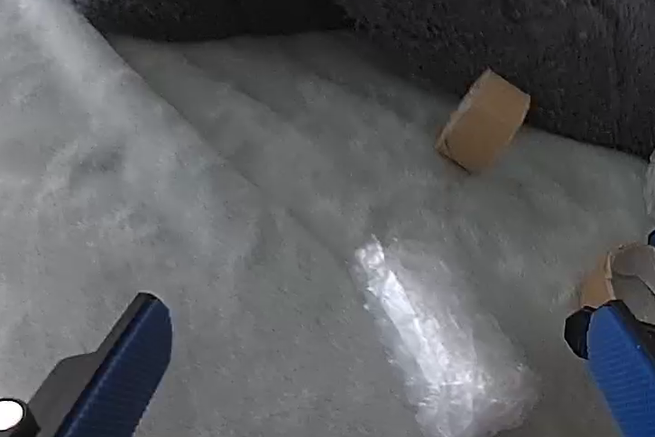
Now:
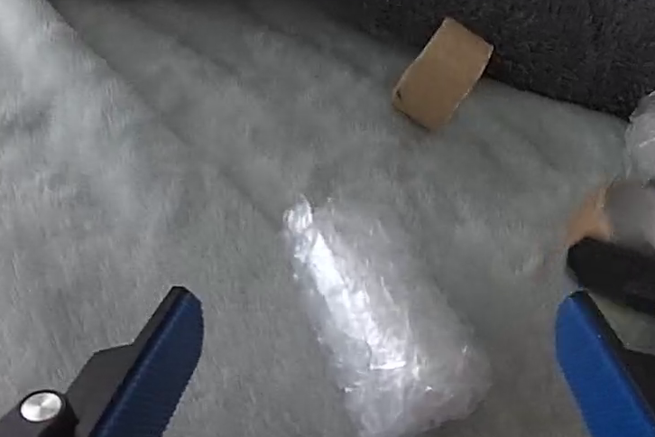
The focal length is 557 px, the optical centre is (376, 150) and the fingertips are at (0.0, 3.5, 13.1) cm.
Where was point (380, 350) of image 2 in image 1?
[450, 369]
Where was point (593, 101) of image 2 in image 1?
[616, 142]
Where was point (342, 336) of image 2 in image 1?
[414, 358]
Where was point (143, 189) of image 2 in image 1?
[221, 228]
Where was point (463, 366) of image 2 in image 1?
[520, 381]
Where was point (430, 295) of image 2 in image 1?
[487, 322]
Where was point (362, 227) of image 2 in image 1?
[427, 264]
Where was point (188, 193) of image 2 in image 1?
[263, 233]
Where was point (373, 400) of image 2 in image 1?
[445, 412]
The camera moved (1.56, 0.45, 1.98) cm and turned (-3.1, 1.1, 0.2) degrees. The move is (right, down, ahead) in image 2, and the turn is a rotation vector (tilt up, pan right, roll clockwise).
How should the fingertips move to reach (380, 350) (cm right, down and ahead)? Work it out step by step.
Match in image 1: (450, 369)
Lens distortion: too large to triangulate
Estimated depth: about 11.9 cm
Right of the camera: about 0.1 cm
Down from the camera: about 4.5 cm
Offset = (right, down, depth) - fingertips = (0.1, 4.5, 11.9) - (0.0, 3.5, 13.1) = (0.1, 1.0, -1.2) cm
Between the fingers? yes
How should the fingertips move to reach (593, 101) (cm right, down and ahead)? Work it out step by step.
Match in image 1: (616, 142)
Lens distortion: too large to triangulate
Estimated depth: about 27.2 cm
Right of the camera: about 11.2 cm
Down from the camera: about -2.5 cm
Offset = (right, down, depth) - fingertips = (11.2, -2.5, 27.2) - (0.0, 3.5, 13.1) = (11.2, -6.0, 14.1) cm
Between the fingers? no
